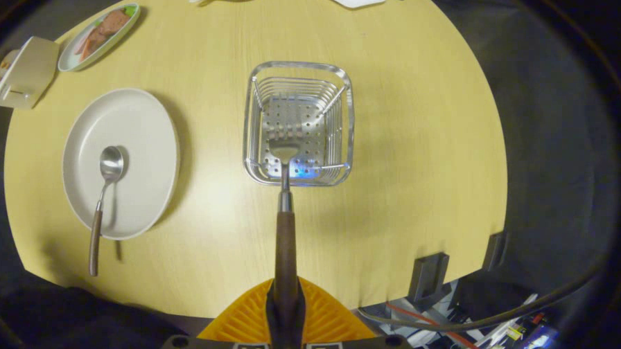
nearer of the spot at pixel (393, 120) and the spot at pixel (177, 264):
the spot at pixel (177, 264)
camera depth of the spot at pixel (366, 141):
28.4 centimeters
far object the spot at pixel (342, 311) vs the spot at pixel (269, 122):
the spot at pixel (269, 122)
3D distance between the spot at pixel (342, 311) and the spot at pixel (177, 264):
23.7 centimeters
